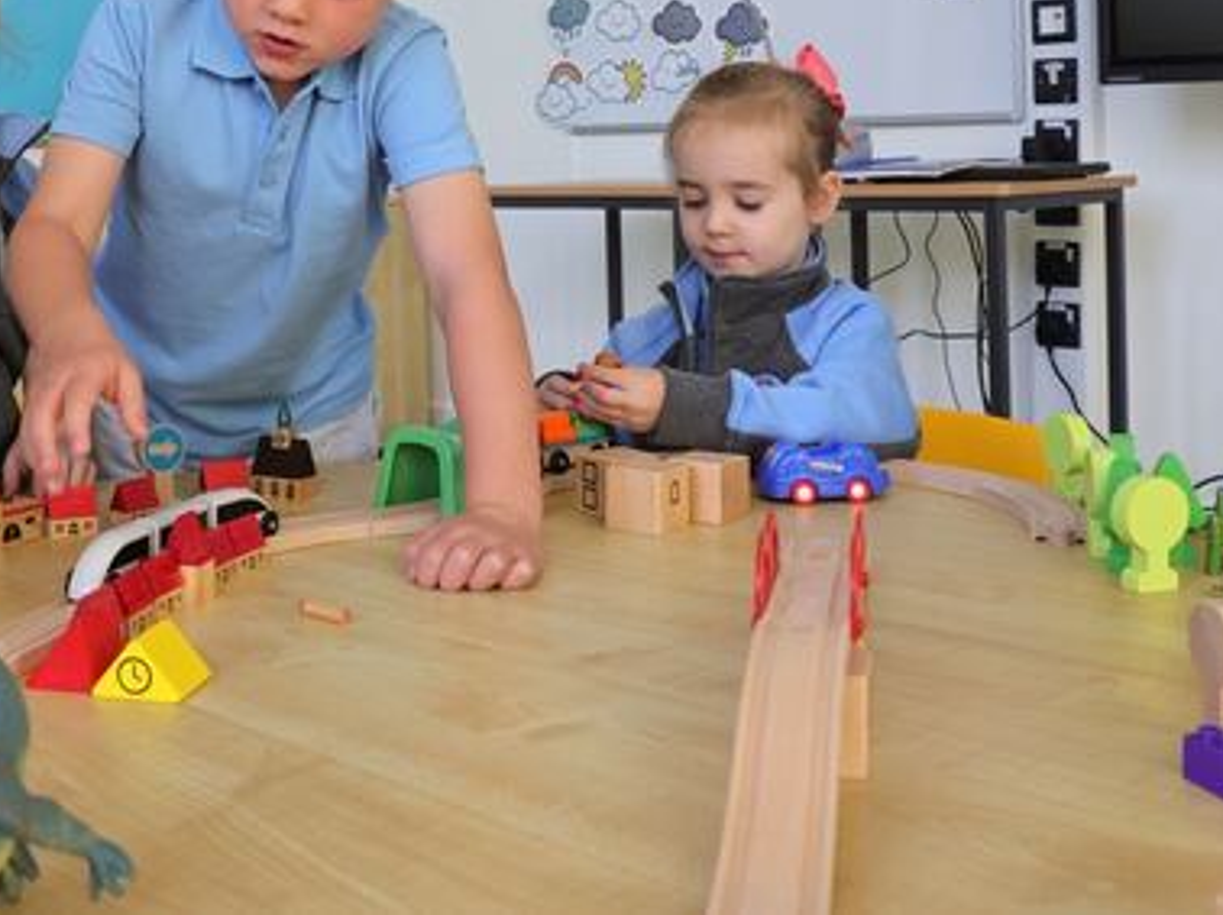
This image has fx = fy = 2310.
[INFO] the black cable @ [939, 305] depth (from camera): 3.70 m
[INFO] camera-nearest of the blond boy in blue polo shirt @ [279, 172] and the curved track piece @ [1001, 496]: the curved track piece
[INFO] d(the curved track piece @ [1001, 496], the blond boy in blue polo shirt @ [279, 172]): 0.63 m
